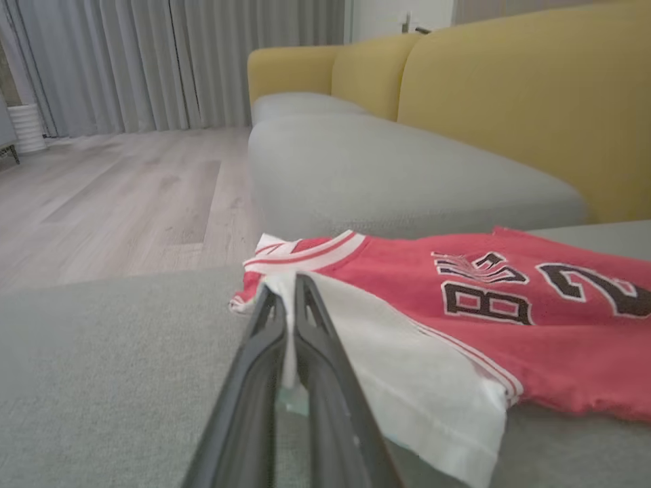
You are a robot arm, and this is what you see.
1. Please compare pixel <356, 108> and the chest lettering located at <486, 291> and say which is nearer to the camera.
The chest lettering located at <486, 291>.
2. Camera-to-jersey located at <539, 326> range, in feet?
0.7 ft.
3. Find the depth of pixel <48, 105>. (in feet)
9.2 ft.
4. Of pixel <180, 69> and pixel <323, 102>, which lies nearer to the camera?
Pixel <323, 102>.
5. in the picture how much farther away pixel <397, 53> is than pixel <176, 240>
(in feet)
1.3 ft.
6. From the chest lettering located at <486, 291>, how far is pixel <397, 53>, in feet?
5.2 ft.
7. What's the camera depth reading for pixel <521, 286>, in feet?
0.8 ft.
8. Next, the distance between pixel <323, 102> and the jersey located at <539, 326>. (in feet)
6.3 ft.
